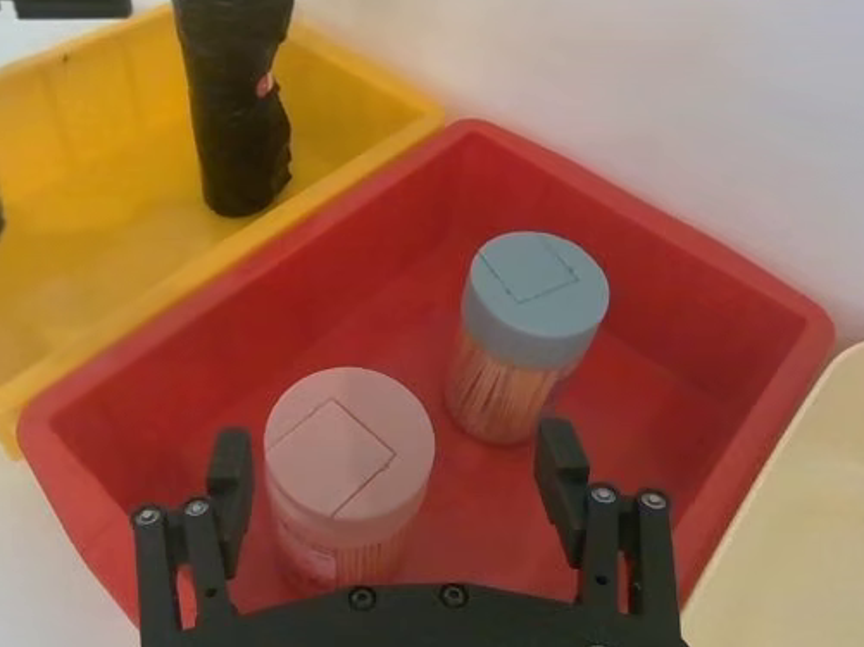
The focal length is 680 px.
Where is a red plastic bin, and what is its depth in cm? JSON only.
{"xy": [709, 351], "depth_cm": 29.7}
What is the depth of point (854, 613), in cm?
24.9
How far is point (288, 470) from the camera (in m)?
0.187
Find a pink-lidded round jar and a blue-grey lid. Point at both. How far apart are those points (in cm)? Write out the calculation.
Pink-lidded round jar: at (349, 445), depth ≈ 19.3 cm
Blue-grey lid: at (537, 290), depth ≈ 23.6 cm
Gap across the image ≈ 7.8 cm
Depth gap = 23.6 - 19.3 = 4.3 cm
Distance = √(gap across the image² + depth gap²) = √(7.8² + 4.3²) = 8.9 cm
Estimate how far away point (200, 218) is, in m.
0.368
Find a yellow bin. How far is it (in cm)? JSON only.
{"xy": [111, 235], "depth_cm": 35.6}
